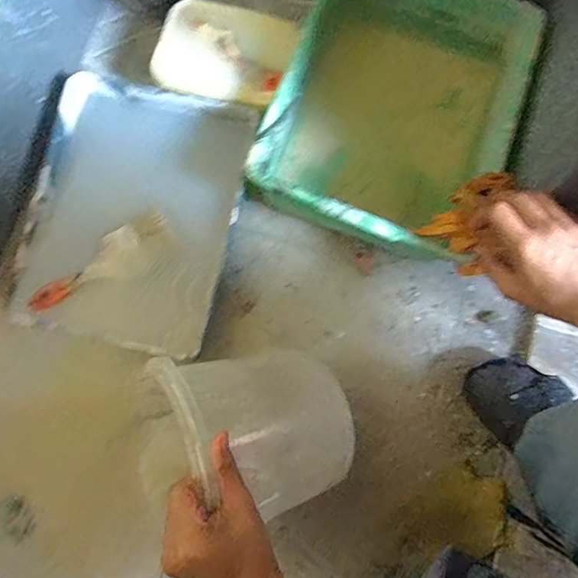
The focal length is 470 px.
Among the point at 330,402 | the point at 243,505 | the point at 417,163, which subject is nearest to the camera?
the point at 243,505

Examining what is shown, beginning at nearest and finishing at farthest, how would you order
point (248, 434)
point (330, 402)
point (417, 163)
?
point (248, 434), point (330, 402), point (417, 163)

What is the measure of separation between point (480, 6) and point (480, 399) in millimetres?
552

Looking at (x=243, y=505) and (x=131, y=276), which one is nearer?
(x=243, y=505)

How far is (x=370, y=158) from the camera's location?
2.514 ft

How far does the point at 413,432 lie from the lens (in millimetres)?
673

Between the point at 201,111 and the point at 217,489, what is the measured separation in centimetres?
51.3

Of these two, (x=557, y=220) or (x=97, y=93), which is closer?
(x=557, y=220)

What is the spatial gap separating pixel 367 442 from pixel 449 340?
0.618 ft

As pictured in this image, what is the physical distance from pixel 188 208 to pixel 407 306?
364mm

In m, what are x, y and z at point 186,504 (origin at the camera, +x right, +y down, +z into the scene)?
(-0.086, 0.180, 0.401)

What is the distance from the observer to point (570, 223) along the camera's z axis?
18.77 inches

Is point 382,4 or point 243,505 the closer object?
point 243,505

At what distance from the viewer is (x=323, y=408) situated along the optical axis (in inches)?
20.57

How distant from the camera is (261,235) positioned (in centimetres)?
71.5

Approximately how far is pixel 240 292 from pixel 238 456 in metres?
0.300

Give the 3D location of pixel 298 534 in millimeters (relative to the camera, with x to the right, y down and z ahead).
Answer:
(13, 338, 653)

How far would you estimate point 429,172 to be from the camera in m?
0.744

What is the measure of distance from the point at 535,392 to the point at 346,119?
1.597 feet

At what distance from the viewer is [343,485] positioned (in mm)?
663

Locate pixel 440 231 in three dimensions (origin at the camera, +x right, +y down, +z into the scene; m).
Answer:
(0.183, -0.069, 0.567)

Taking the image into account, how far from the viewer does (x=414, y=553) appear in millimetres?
627

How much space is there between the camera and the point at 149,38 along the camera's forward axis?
2.589 feet
